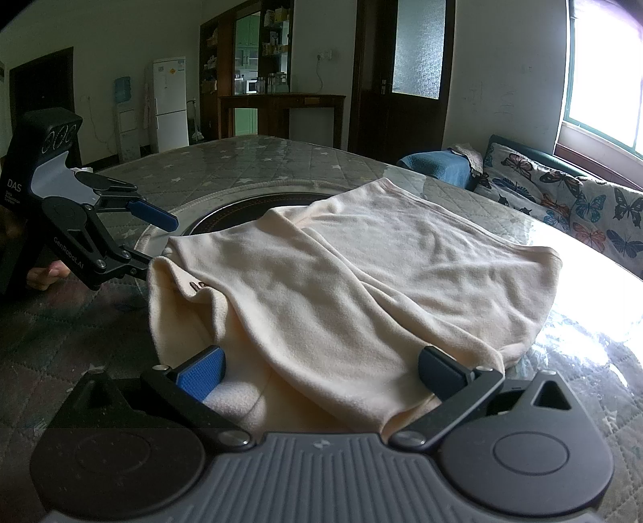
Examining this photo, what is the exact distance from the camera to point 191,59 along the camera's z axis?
332.4cm

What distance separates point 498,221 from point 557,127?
5.425 feet

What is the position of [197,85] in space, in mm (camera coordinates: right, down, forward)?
(-2005, -3058, 3659)

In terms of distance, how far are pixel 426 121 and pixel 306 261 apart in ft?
7.548

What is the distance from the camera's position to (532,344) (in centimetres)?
18.1

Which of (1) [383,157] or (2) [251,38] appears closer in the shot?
(1) [383,157]

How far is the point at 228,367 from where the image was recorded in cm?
14.1

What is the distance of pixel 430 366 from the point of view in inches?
5.10

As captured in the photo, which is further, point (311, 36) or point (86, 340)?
point (311, 36)

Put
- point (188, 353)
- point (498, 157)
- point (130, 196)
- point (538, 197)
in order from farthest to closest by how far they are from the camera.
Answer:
point (498, 157)
point (538, 197)
point (130, 196)
point (188, 353)

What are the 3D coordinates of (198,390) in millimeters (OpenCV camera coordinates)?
(-48, 42, 101)

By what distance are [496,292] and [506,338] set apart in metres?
0.054

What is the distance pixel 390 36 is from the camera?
1872 mm

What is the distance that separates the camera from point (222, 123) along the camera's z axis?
2.544 meters

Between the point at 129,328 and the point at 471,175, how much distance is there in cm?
166.6

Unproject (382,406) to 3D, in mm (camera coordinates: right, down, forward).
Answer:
(25, 54, 117)

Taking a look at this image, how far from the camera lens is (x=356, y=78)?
205.1cm

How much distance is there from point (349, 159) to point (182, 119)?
158.75 inches

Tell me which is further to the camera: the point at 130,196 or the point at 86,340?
the point at 130,196

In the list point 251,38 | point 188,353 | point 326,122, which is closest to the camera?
point 188,353

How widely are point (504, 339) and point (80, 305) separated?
326 millimetres

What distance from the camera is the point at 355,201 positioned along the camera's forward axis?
370mm

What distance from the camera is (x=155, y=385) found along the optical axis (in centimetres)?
7.2
